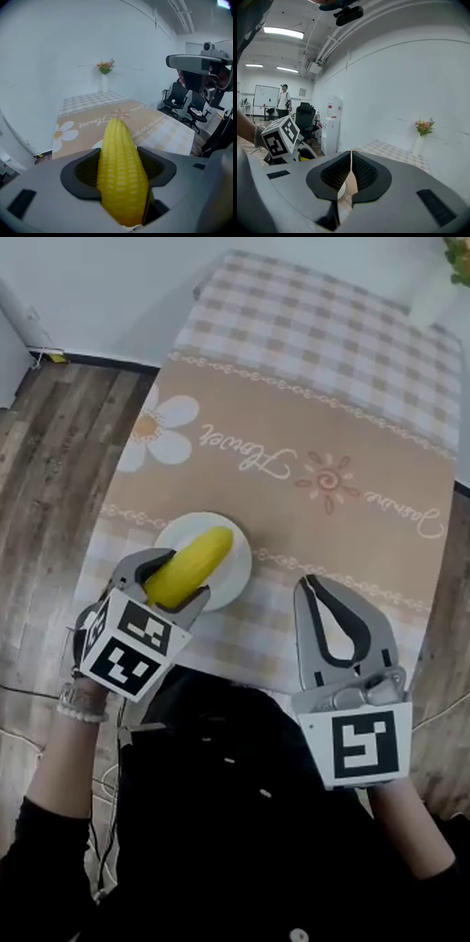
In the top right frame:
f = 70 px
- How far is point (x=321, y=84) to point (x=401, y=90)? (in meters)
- 3.42m
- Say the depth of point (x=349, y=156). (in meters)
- 0.10m
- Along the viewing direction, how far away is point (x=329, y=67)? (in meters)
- 2.50m
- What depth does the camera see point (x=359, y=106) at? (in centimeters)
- 114cm
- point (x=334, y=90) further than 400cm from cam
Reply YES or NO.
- NO
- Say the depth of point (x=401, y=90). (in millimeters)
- 648mm
